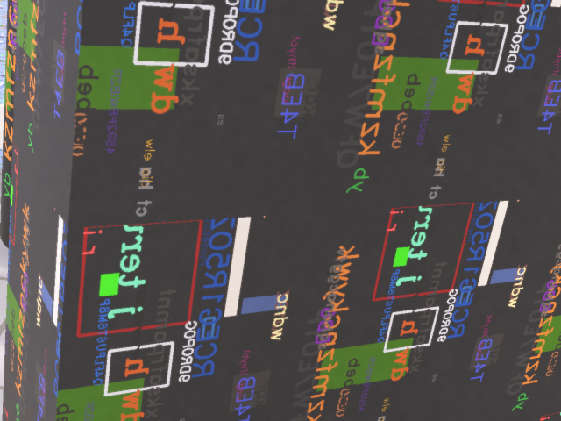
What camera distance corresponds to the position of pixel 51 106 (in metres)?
0.193

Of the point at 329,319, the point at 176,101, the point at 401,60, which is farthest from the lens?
the point at 329,319

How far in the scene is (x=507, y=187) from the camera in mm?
242

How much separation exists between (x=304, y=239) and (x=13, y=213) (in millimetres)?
78

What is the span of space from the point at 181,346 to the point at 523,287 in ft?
0.356

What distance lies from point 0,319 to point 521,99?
233mm

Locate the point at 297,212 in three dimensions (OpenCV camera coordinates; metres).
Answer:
(0.004, 0.001, 0.212)

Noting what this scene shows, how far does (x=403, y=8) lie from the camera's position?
0.203m

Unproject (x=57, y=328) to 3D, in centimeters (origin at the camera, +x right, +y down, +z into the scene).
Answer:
(-5.0, 2.6, 19.8)

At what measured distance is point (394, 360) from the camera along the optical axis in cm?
24.9

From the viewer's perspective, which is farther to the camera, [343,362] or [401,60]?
[343,362]

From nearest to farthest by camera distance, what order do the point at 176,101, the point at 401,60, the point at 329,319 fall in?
the point at 176,101, the point at 401,60, the point at 329,319

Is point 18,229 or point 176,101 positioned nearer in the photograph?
point 176,101

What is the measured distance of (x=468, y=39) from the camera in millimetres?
215

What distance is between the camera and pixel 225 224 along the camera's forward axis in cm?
20.4

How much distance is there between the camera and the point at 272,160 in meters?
0.203

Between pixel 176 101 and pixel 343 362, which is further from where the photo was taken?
pixel 343 362

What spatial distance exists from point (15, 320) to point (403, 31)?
12.6cm

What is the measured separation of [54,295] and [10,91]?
209 millimetres

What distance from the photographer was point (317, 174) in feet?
0.691

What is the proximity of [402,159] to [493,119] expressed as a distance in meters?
0.028

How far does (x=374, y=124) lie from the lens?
0.212 m

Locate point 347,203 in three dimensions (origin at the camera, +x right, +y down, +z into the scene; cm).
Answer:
(1.6, -0.2, 21.8)
